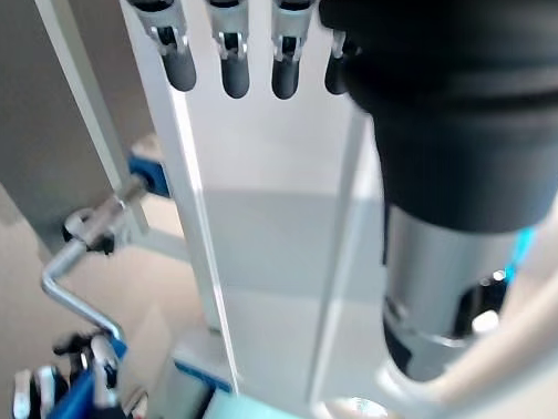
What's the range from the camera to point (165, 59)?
About 14.6 cm from the camera.
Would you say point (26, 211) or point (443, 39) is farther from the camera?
Point (26, 211) is farther.
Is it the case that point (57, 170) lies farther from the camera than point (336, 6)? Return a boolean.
True
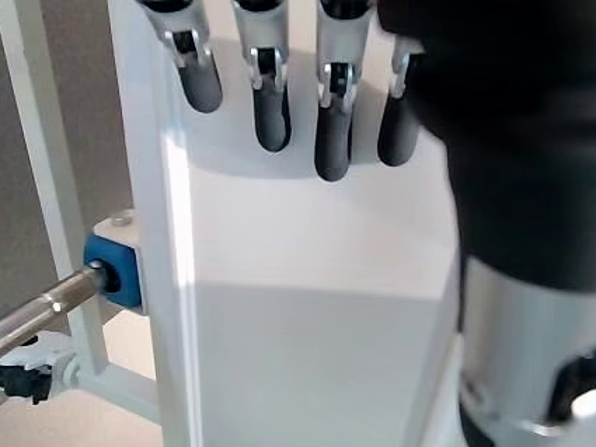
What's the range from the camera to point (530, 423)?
About 6.9 cm from the camera.
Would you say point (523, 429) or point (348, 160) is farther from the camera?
Point (348, 160) is farther.
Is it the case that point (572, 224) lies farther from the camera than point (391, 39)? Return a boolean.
False
